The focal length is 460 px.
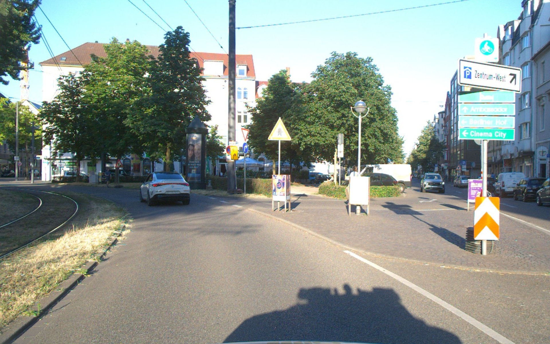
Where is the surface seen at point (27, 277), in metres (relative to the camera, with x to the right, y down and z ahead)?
(-3.69, 1.51, 6.78)

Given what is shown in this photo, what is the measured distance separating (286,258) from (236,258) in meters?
0.90

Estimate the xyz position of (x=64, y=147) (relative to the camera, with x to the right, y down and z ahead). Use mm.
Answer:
(-24758, -2366, 53335)

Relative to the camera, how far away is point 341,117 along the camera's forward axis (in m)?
34.9

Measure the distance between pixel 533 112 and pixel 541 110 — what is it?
5.52 ft

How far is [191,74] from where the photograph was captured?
127ft

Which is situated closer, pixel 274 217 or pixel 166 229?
pixel 166 229

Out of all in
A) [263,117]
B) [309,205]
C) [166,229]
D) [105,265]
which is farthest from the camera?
[263,117]

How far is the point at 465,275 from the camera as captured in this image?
22.9 feet

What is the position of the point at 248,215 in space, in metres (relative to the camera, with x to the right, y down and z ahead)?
(-1.09, 1.54, 16.11)

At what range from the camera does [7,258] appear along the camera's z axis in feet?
28.3

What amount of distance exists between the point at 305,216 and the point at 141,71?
34272 millimetres

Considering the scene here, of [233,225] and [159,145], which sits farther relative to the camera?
[159,145]

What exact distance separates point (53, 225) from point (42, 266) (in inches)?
271

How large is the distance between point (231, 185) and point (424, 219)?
14294mm

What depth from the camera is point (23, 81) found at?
142 feet

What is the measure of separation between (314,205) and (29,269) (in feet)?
46.0

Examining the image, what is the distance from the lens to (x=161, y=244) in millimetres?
9901

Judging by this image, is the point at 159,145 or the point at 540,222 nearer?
the point at 540,222

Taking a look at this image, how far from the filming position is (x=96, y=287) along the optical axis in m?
6.37

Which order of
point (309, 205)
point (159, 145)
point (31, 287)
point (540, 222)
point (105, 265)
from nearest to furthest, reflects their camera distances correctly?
point (31, 287) → point (105, 265) → point (540, 222) → point (309, 205) → point (159, 145)

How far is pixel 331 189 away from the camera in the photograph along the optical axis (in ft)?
88.2

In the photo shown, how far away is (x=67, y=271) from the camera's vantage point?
714 cm
